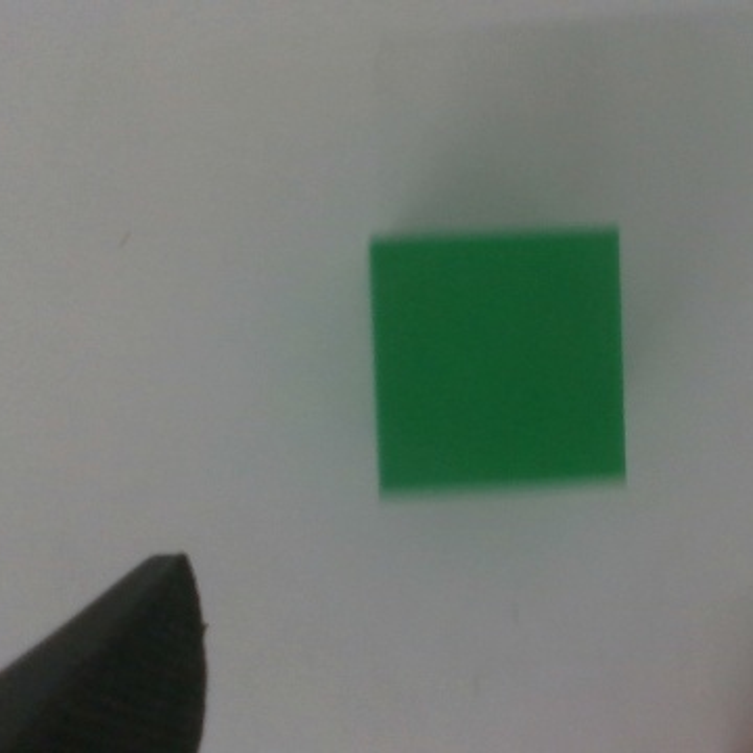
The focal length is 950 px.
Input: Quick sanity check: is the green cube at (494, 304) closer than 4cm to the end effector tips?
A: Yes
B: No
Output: B: No
